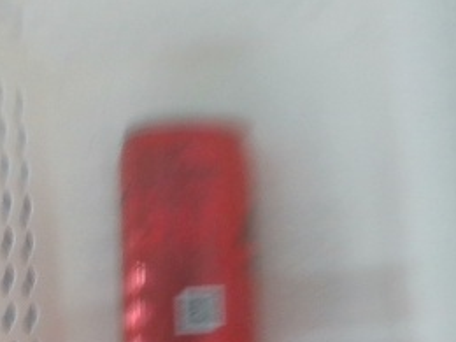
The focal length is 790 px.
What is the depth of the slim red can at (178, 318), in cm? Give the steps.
Real size ≈ 4.5 cm
Edges: (124, 319), (253, 317)
Size in the image = √((253 − 124)² + (319 − 317)²) = 129 px
Distance from the camera = focal length × real size / size in the image = 790 × 4.5 / 129 = 27.6 cm
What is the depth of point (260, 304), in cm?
33.7
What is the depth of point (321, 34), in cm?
34.9
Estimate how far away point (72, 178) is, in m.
0.352
